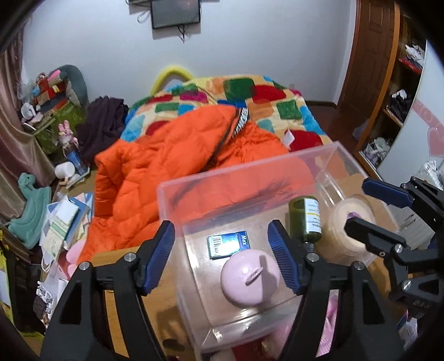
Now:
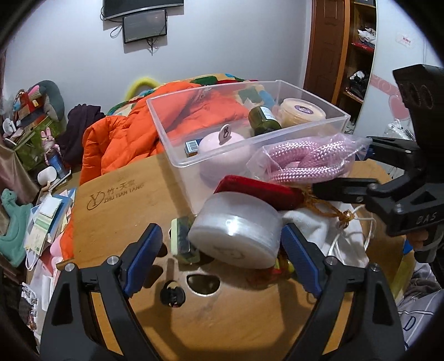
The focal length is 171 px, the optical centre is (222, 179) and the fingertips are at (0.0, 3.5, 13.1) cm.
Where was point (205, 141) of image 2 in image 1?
[230, 273]
